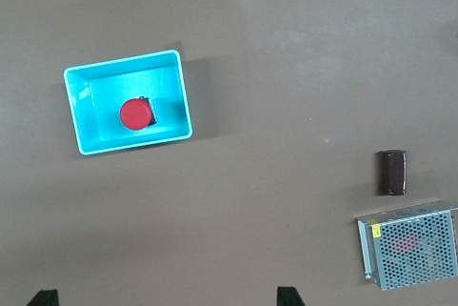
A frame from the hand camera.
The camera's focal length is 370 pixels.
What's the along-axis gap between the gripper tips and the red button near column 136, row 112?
291 millimeters.

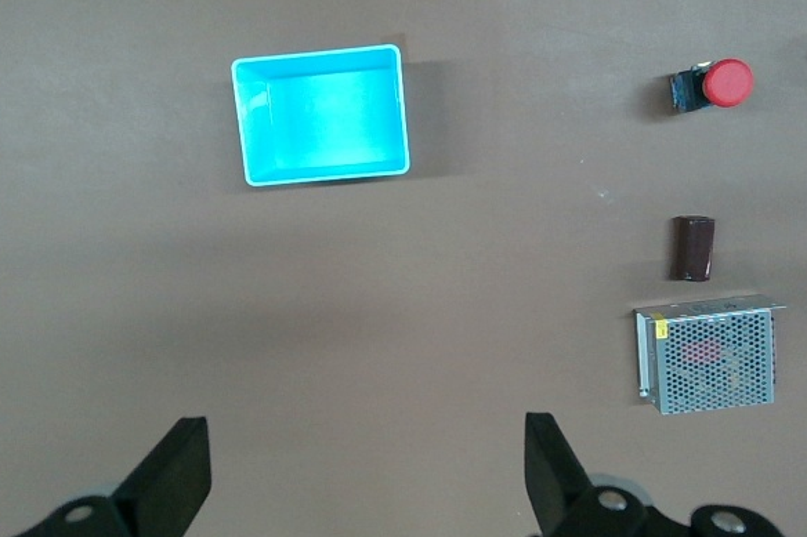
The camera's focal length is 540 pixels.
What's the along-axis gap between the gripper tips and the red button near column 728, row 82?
288 millimeters.

